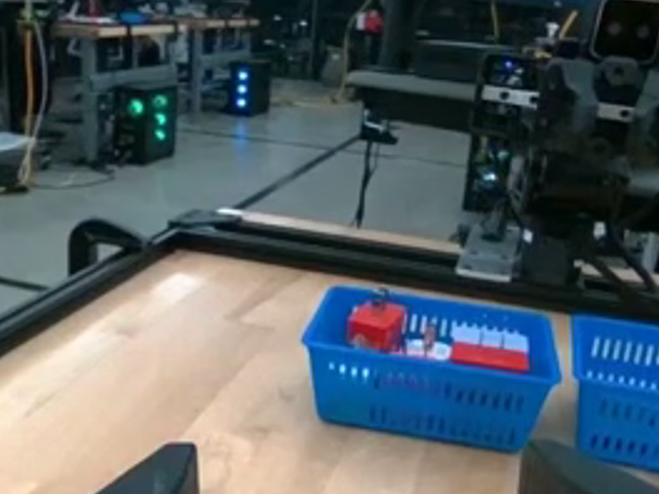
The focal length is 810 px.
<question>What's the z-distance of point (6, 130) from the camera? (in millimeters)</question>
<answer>approximately 4717mm</answer>
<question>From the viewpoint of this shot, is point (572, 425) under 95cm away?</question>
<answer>yes</answer>
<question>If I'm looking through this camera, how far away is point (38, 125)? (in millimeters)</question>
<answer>approximately 4661mm</answer>
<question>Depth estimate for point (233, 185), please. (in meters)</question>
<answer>approximately 4.651m</answer>
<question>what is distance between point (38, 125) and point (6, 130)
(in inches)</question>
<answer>approximately 8.8in</answer>
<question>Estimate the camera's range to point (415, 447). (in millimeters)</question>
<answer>approximately 480mm</answer>
